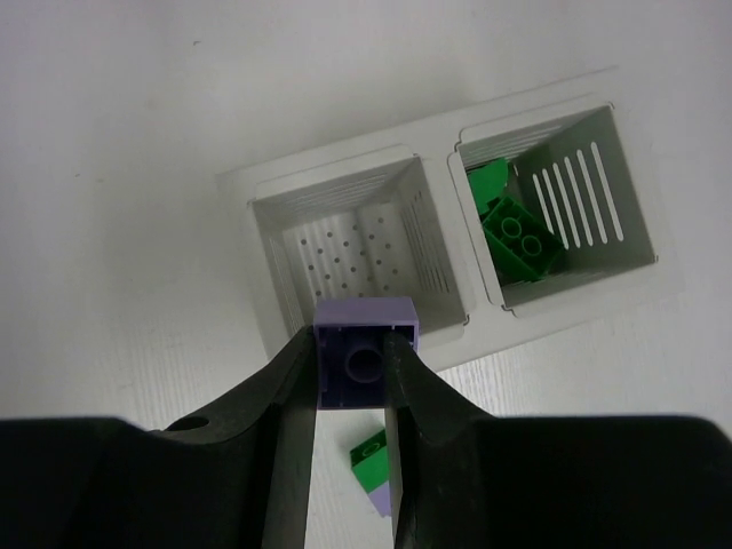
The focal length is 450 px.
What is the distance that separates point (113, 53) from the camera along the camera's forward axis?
12.26 inches

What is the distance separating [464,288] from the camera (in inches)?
7.60

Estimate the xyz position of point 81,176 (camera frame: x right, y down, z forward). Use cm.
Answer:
(-19.7, -7.0, 30.7)

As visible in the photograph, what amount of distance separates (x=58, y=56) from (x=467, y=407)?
1.210 ft

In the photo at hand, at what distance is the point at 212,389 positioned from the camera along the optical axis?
31.0 centimetres

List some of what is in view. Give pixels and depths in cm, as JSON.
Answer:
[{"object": "lavender brick", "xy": [367, 344], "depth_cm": 13.4}]

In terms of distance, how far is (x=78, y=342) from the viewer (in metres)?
0.304

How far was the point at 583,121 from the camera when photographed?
0.716 ft

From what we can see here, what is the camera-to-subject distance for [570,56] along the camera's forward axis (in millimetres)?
338

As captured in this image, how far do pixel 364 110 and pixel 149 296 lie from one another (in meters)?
0.199

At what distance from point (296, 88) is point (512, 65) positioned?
16.1 centimetres

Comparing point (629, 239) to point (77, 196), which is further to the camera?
point (77, 196)

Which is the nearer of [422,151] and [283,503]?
[283,503]

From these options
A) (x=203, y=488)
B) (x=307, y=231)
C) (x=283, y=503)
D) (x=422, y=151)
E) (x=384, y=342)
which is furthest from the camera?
(x=307, y=231)

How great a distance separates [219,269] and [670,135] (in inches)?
13.86

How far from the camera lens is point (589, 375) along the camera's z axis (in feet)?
1.087

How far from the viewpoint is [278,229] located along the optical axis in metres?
0.260

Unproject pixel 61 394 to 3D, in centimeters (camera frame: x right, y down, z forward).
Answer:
(-20.8, 7.8, 30.2)
